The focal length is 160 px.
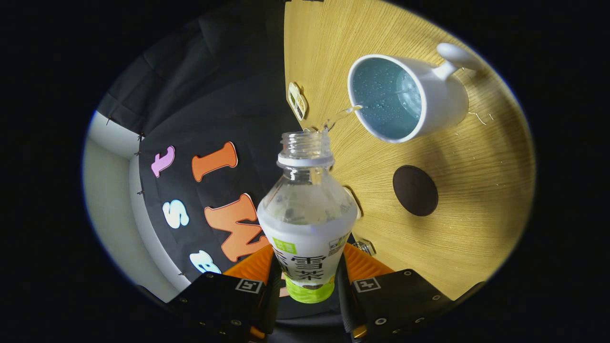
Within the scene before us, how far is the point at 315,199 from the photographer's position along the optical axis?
8.2 centimetres

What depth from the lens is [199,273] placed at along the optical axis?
0.642 m

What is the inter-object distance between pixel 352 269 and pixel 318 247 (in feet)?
0.136

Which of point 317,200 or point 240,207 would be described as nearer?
point 317,200

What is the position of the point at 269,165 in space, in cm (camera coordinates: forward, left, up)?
(75.3, 19.7, 7.3)

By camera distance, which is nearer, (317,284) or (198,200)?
(317,284)

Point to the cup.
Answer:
(410, 95)

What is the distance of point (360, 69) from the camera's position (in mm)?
121

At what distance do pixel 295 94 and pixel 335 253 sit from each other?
24.57 inches

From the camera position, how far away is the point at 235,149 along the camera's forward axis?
759 mm

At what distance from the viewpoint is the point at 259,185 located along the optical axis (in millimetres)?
736

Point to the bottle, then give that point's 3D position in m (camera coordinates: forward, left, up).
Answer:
(307, 219), at (0.078, 0.001, -0.024)

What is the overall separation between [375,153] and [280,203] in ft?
0.966

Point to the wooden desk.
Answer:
(476,190)

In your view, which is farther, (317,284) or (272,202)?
(317,284)

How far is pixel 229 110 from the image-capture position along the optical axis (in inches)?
31.19

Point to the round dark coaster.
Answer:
(415, 190)

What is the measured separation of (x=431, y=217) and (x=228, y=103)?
113.8 centimetres

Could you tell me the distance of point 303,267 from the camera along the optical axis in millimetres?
91

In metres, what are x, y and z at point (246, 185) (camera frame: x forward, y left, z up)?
(0.733, 0.309, -0.041)

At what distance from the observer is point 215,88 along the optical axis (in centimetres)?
78.7
